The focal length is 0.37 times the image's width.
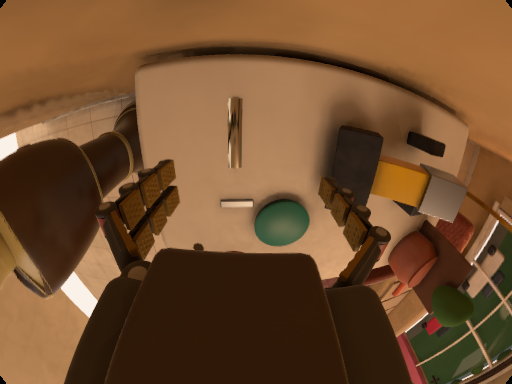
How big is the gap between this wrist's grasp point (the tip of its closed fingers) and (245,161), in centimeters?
19.4

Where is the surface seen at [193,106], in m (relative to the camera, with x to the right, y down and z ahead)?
(-0.110, -0.150, 0.298)

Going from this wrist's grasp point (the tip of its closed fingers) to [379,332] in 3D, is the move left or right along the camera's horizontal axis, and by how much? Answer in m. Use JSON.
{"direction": "right", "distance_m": 0.039}

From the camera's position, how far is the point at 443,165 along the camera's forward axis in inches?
15.86

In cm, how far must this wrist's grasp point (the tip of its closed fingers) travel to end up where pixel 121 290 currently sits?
13.7

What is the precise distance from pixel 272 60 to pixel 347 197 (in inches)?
10.75

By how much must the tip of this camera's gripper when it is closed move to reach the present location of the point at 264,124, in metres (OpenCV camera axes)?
(0.022, -0.113, 0.157)

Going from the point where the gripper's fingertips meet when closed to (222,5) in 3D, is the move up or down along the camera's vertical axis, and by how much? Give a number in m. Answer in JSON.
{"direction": "up", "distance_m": 0.179}

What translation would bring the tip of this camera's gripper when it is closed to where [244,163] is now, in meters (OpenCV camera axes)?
(-0.015, -0.046, 0.189)

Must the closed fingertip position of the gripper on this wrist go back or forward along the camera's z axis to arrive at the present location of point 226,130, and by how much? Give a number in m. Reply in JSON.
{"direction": "forward", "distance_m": 0.156}

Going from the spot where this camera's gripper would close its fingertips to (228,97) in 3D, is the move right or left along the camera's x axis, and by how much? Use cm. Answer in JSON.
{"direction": "left", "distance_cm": 4.0}

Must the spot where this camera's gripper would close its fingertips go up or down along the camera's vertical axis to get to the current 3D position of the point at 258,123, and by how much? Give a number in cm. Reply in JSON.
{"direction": "up", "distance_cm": 11.4}

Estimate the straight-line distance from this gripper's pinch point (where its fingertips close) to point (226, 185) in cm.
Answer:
21.3

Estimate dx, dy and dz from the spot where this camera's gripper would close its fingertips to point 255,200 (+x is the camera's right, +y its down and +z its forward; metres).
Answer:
(0.006, 0.026, 0.229)

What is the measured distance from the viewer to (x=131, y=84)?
58.0cm

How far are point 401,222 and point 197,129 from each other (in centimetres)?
64.2

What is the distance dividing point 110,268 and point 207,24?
8.881 ft

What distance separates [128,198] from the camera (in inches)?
3.71

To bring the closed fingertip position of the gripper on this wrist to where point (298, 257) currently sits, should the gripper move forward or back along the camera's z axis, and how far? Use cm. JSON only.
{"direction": "back", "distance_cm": 13.6}

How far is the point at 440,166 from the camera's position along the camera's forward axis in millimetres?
403
